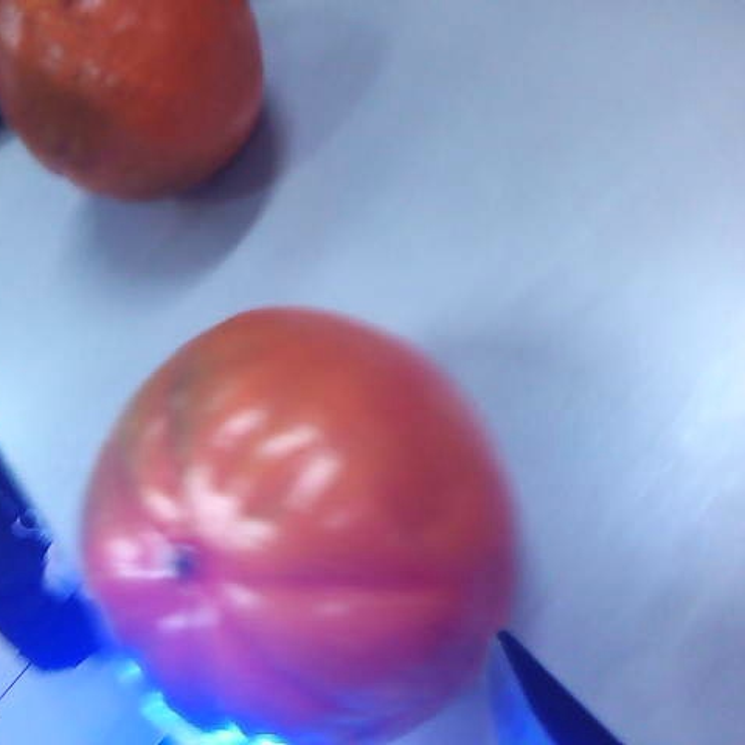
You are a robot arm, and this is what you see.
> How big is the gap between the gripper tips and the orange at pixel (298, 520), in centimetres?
2.0 centimetres, roughly.
